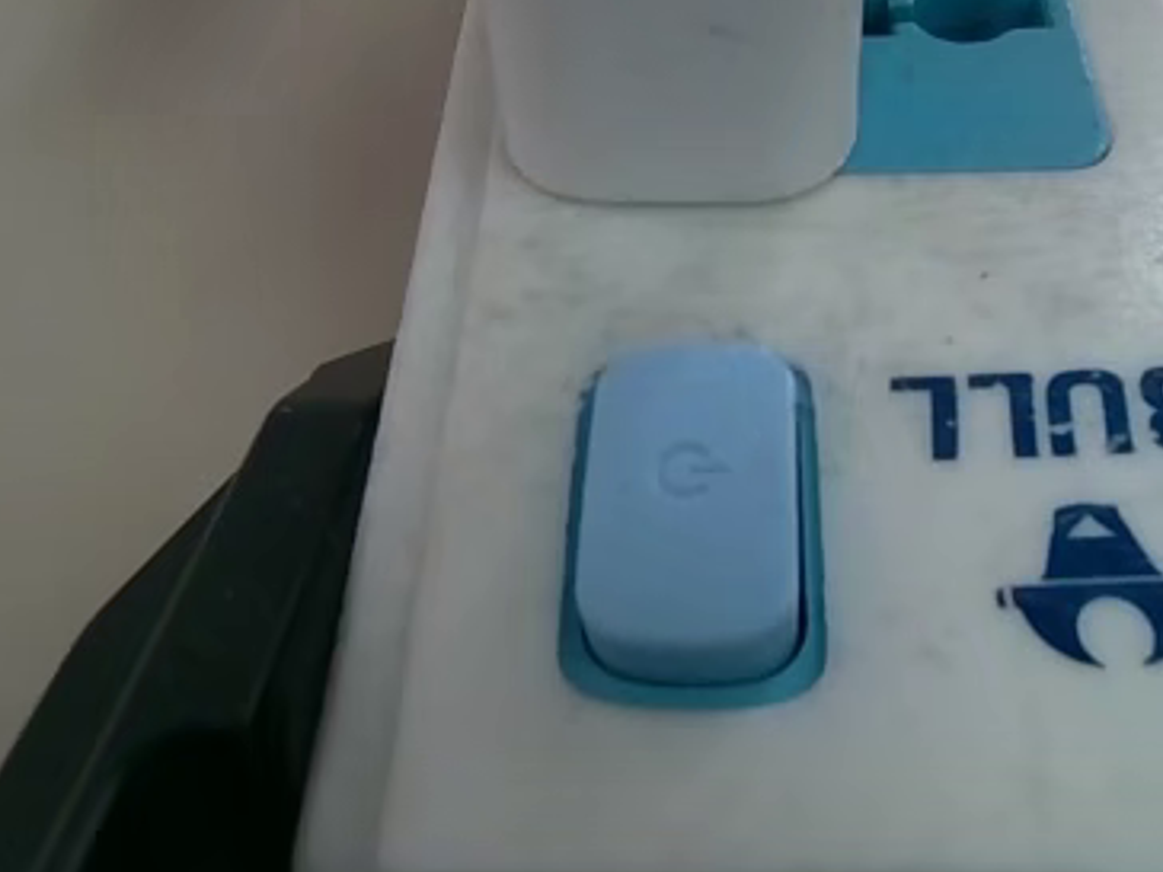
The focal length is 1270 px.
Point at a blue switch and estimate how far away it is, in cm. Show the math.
Location: (694, 515)
Edge pixels: (691, 343), (691, 707)
Size in pixels = 707 - 343 = 364 px
Real size ≈ 1.9 cm
Distance = focal length · real size / size in pixels = 1270 · 1.9 / 364 = 6.6 cm
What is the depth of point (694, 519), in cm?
6.3
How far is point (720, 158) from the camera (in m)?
0.08
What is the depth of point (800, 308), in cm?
7.5
